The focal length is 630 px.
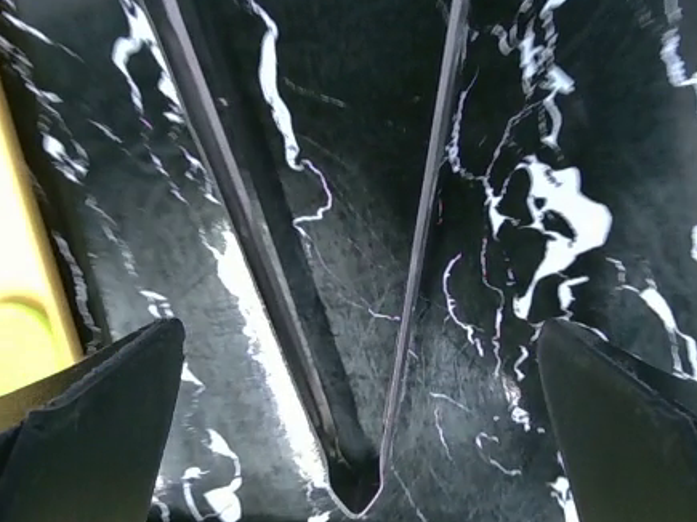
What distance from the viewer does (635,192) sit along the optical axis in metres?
0.21

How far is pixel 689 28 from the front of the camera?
0.642ft

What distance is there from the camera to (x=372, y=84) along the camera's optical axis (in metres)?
0.22

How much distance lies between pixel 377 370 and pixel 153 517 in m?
0.13

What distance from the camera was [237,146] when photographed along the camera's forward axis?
0.764 ft

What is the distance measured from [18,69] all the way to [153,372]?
170 mm

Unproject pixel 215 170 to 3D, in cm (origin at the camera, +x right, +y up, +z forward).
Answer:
(-5.0, 3.4, 23.7)

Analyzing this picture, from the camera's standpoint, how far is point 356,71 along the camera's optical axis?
218 mm

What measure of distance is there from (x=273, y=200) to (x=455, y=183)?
0.07m

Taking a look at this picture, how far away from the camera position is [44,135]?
24.6 centimetres

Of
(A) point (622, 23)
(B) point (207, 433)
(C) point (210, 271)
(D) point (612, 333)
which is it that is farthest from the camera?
(B) point (207, 433)

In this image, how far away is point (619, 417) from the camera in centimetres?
10.2

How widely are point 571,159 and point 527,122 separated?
2.0 cm

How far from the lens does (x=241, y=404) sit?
0.26 meters

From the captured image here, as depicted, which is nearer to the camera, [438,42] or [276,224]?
[438,42]

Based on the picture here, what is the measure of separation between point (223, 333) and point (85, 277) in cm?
6.2

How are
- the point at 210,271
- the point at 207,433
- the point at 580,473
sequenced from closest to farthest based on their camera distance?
the point at 580,473 → the point at 210,271 → the point at 207,433

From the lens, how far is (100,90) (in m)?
0.24

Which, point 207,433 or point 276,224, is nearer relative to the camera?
point 276,224

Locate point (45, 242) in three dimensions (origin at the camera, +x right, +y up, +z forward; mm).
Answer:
(-122, 7, 255)

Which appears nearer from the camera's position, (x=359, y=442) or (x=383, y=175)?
(x=383, y=175)

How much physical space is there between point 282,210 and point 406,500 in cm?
13.0

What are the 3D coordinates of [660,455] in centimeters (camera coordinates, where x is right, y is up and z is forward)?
(4.5, -2.8, 8.8)
